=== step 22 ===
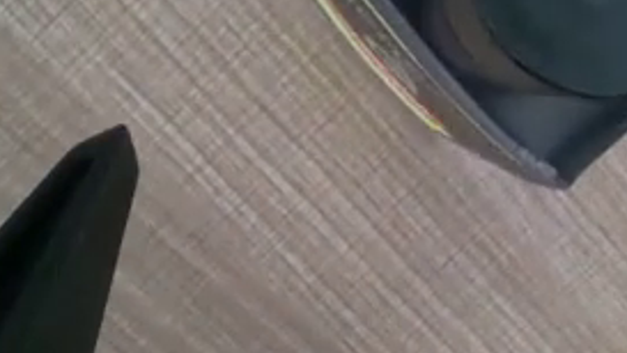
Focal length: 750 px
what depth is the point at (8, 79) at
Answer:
20.7 cm.
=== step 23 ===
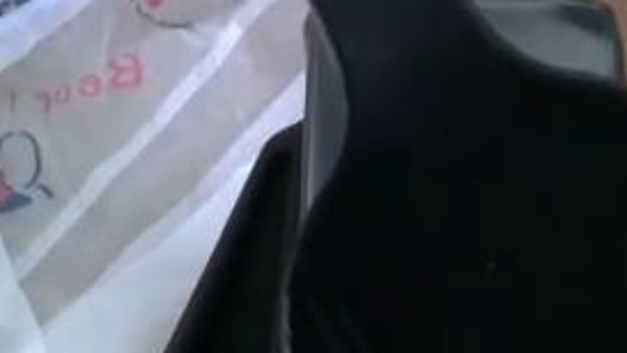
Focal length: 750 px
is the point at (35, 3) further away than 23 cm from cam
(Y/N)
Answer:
Y.
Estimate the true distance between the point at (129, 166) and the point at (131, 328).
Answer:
7.3 cm.
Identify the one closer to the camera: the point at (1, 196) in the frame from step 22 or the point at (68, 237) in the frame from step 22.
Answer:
The point at (68, 237) in the frame from step 22.
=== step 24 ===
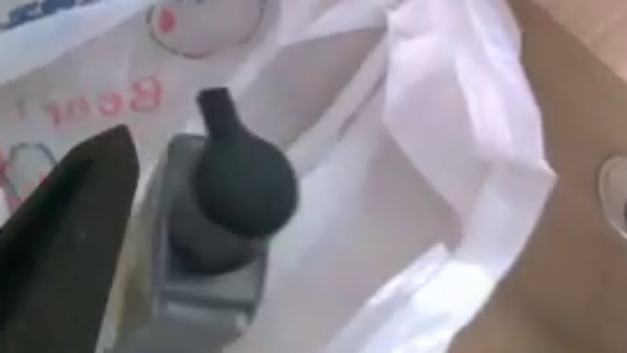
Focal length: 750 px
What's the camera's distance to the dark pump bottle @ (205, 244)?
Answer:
21.9 cm.
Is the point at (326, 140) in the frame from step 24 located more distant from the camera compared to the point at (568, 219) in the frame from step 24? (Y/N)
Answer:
N.
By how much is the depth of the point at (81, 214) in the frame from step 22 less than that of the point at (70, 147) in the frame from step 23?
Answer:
24.4 cm.
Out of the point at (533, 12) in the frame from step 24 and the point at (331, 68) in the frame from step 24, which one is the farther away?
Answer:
The point at (533, 12) in the frame from step 24.
